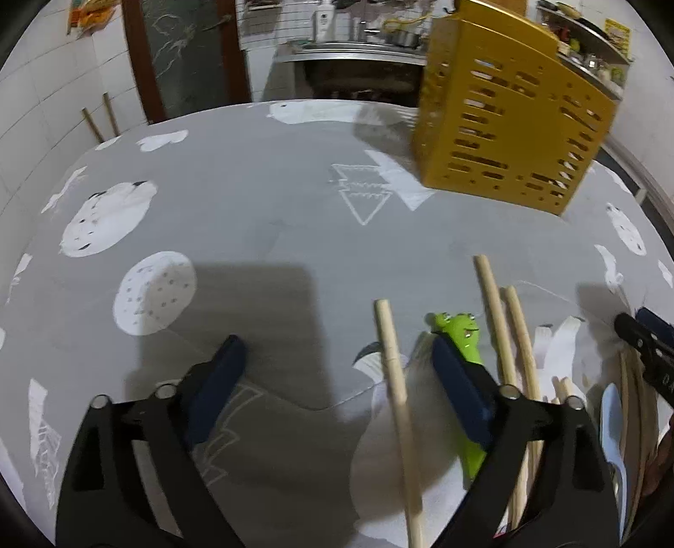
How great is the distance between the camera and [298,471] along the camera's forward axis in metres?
0.082

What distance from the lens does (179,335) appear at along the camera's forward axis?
4.41 inches

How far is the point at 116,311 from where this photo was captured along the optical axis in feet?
0.378

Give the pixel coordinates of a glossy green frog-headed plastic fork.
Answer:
[466,351]

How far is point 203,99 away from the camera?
42.00 inches

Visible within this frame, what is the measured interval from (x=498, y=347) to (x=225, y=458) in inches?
5.39

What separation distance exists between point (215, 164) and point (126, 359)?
0.546 feet

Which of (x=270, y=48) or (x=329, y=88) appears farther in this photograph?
(x=270, y=48)

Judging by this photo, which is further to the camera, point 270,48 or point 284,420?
point 270,48

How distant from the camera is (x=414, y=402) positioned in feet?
0.327

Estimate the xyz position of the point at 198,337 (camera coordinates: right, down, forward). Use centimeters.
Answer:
(-6.7, 3.1, 11.3)

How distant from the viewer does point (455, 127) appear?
0.464 ft

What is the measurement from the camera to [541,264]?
141mm

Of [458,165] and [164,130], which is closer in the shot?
[458,165]

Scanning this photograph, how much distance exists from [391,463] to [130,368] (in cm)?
13.2

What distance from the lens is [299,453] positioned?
3.40 inches

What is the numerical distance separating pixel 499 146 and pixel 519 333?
0.416 ft

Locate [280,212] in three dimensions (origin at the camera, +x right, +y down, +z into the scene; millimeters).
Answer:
(-36, -39, 159)
